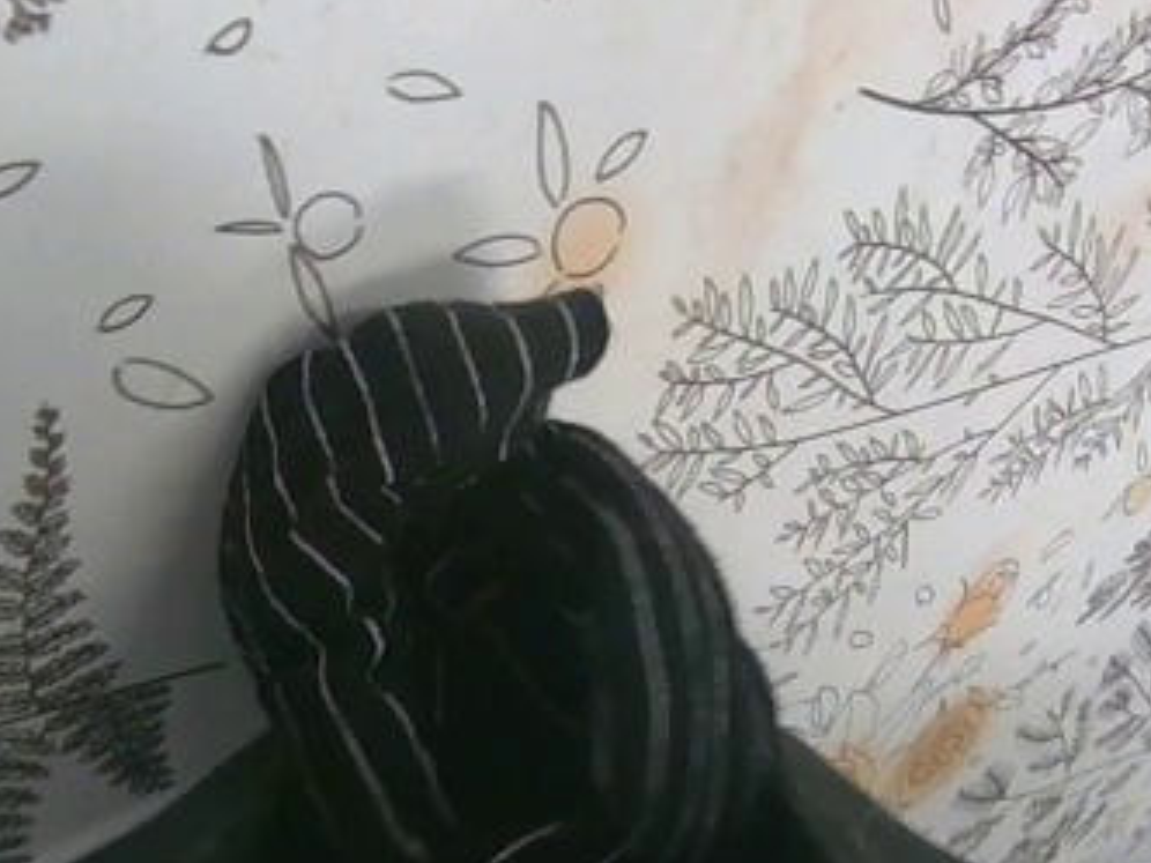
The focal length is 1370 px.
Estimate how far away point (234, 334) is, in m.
0.124
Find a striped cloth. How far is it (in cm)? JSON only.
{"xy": [511, 677], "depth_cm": 12.4}
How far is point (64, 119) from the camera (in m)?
0.104
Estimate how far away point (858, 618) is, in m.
0.225
